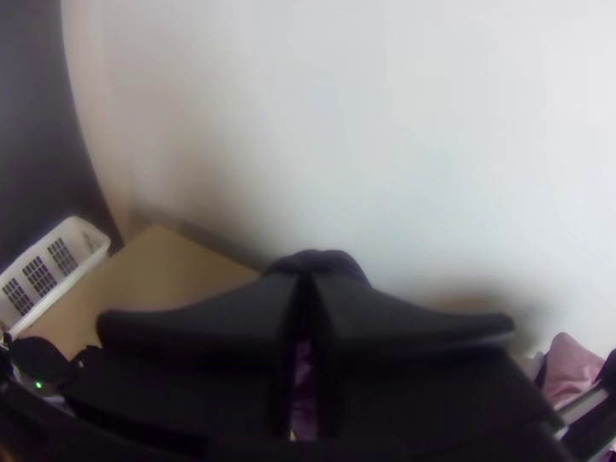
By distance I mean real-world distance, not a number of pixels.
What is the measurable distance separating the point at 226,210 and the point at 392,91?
0.556m

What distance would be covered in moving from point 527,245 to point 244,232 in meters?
0.707

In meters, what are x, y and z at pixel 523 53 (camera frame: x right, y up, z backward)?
(0.314, 0.243, -0.278)

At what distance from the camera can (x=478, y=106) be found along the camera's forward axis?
1.195 feet

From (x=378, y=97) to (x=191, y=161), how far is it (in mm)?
549

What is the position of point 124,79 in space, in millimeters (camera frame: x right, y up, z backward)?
(-588, 459, -707)

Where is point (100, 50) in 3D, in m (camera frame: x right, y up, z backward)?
(-0.736, 0.604, -0.687)

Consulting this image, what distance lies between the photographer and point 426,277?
0.615 metres

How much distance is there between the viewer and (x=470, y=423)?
29 millimetres

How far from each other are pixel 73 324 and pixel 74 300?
8.2cm

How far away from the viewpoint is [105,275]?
65.9cm

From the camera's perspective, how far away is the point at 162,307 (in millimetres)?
600

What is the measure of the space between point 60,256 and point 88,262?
384 mm

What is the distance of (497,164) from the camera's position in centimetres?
40.3

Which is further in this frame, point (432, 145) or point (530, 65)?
point (432, 145)

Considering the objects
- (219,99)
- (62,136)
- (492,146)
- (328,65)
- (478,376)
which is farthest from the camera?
(62,136)

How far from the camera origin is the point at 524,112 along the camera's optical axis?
0.331 metres

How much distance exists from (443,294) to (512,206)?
0.274 meters

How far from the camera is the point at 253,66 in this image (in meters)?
0.500

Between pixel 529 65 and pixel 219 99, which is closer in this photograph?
pixel 529 65

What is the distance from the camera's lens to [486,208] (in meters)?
0.458

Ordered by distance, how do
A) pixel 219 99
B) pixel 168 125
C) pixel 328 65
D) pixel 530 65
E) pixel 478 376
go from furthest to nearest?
pixel 168 125 > pixel 219 99 > pixel 328 65 > pixel 530 65 > pixel 478 376

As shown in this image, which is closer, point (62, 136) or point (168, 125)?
point (168, 125)
